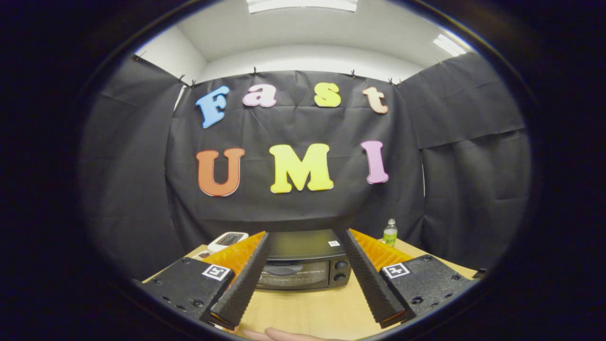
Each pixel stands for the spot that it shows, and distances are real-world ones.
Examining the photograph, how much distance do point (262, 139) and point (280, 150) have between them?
0.140m

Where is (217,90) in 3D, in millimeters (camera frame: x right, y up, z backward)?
(-711, 781, -883)

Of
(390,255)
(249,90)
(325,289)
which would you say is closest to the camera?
(390,255)

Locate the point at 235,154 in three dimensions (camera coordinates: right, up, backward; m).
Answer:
(-0.417, 0.147, -0.829)

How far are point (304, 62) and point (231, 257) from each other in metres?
1.636

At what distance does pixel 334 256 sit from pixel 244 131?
2.896 feet

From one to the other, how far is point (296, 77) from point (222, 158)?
0.913 metres

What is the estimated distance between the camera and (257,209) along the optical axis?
0.781 metres

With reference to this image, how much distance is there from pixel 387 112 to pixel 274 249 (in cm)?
128.9

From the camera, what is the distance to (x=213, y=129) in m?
0.838

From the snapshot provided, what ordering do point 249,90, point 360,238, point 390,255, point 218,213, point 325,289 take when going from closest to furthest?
1. point 390,255
2. point 360,238
3. point 325,289
4. point 218,213
5. point 249,90

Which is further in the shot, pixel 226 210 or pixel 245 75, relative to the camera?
pixel 245 75

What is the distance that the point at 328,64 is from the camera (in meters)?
1.105

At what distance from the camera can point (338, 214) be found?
81.9 centimetres

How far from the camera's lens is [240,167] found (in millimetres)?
820

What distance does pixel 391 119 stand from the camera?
3.316 feet

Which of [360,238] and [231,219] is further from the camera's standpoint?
[231,219]

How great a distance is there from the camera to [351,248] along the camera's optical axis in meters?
0.120

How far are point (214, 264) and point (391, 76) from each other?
6.535 ft

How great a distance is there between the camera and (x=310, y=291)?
0.363m

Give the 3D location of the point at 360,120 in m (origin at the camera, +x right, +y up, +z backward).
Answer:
(0.374, 0.455, -0.989)

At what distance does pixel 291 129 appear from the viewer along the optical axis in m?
0.921
